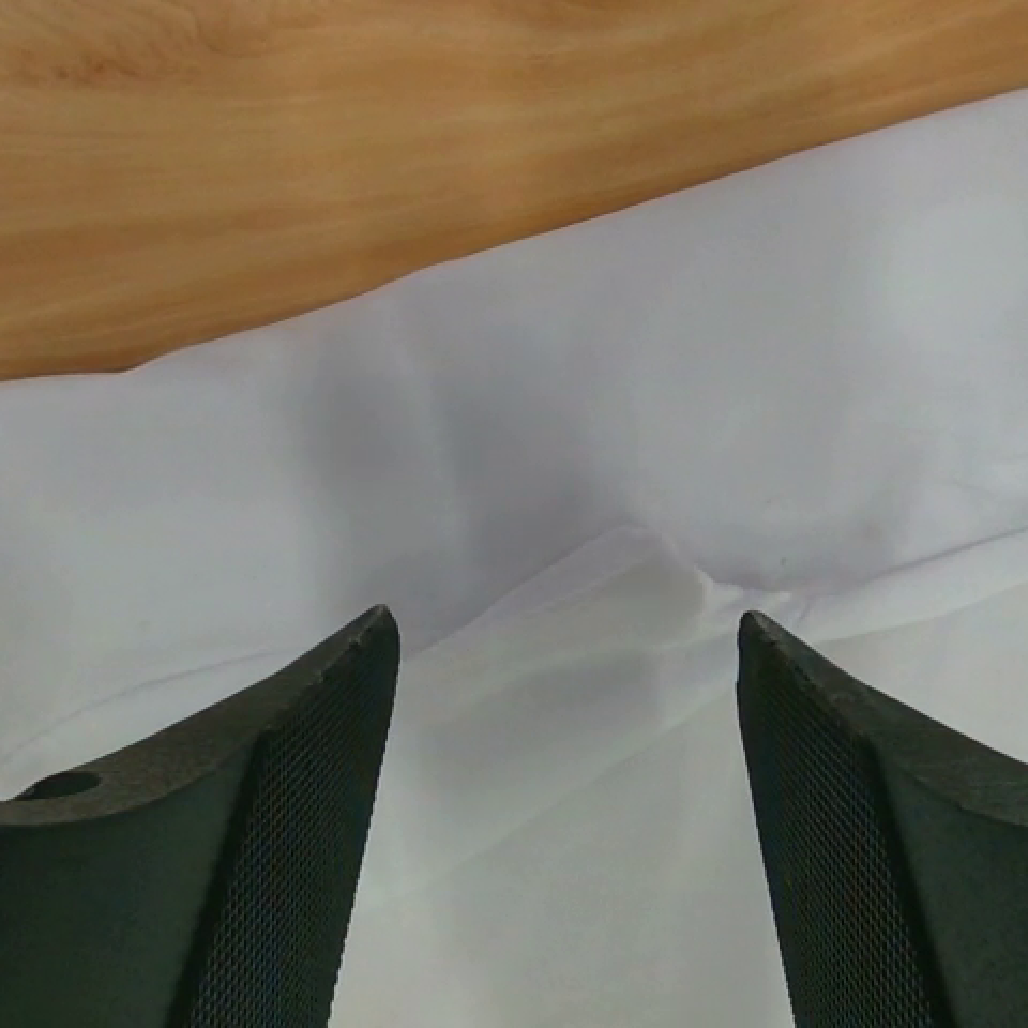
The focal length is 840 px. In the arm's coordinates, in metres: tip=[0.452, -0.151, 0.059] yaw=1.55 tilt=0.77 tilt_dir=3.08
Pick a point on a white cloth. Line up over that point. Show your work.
White cloth: pixel (896, 386)
Spot straight below the gripper: (560, 591)
Offset right in the picture ≈ 0.076 m
Offset up in the picture ≈ 0.047 m
Picture right, in the arm's axes = (cos(yaw), sin(yaw)) = (cos(1.55), sin(1.55)) = (0.021, 1.000)
Picture up, in the arm's axes = (-sin(yaw), cos(yaw)) = (-1.000, 0.021)
Move = offset right × picture right + offset up × picture up = 0.076 × (0.021, 1.000) + 0.047 × (-1.000, 0.021) = (-0.045, 0.077) m
Goal = tip + move = (0.452, -0.151) + (-0.045, 0.077) = (0.407, -0.074) m
Distance to move = √((-0.045)² + 0.077²) = 0.089 m
Lined up already (within 0.02 m)? 0.089 ≥ 0.02, so no
